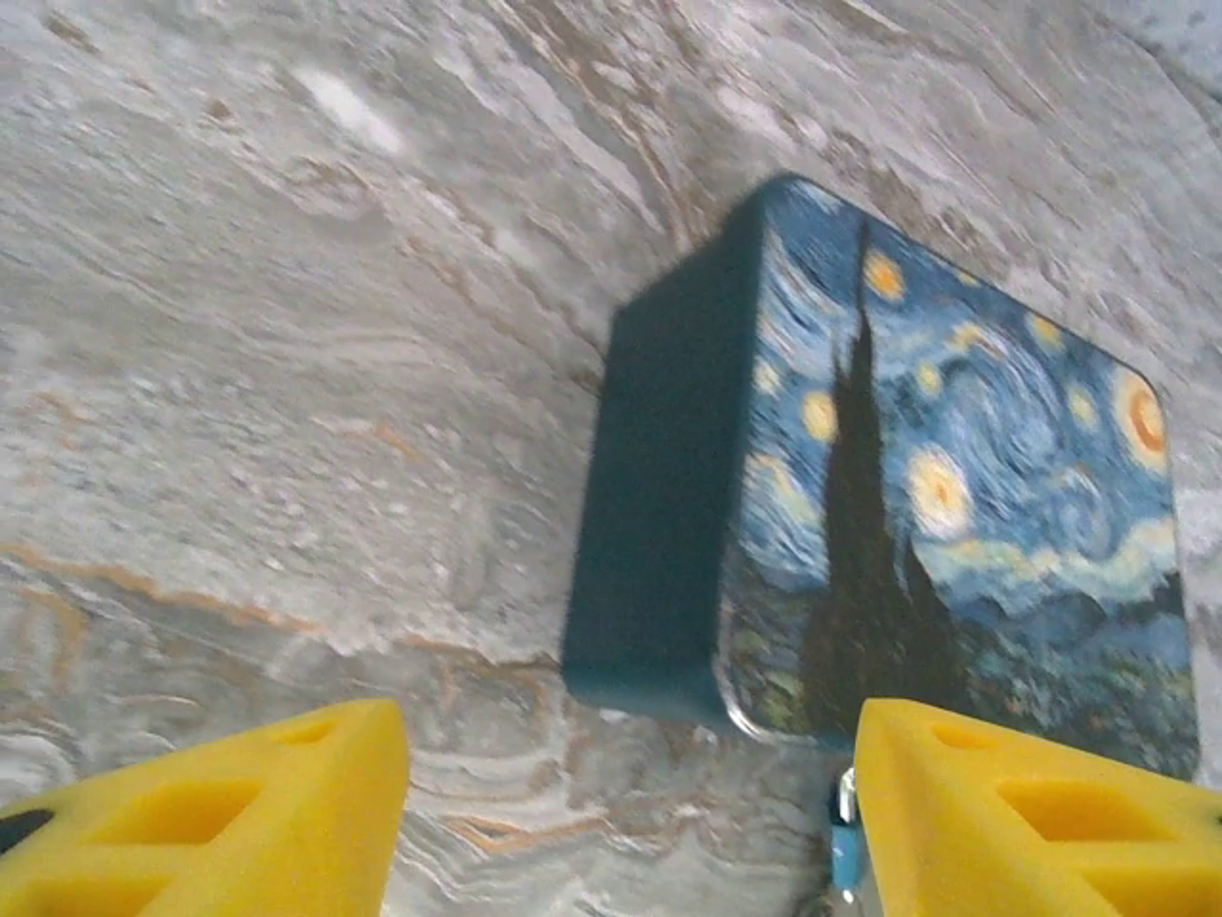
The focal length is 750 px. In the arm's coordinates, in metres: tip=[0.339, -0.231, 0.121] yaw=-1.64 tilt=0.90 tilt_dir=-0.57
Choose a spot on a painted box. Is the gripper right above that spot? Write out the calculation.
Painted box: pixel (875, 486)
Where the gripper would land: (404, 719)
Offset right in the image ≈ 0.080 m
Offset up in the image ≈ 0.051 m
Image right, in the arm's axes = (cos(yaw), sin(yaw)) = (cos(-1.64), sin(-1.64)) = (-0.069, -0.998)
Image up, in the arm's axes = (-sin(yaw), cos(yaw)) = (0.998, -0.069)
Move = offset right × image right + offset up × image up = 0.080 × (-0.069, -0.998) + 0.051 × (0.998, -0.069) = (0.045, -0.083) m
Goal = tip + move = (0.339, -0.231) + (0.045, -0.083) = (0.384, -0.314) m
Length of the move = √(0.045² + (-0.083)²) = 0.094 m
Lined up (within 0.02 m)? 0.094 ≥ 0.02, so no
